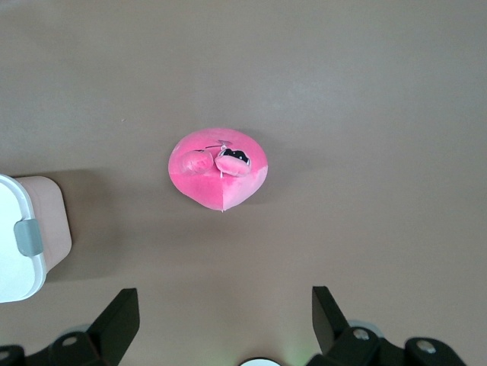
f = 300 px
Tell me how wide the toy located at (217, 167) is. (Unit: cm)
17

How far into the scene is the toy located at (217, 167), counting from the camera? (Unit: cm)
47

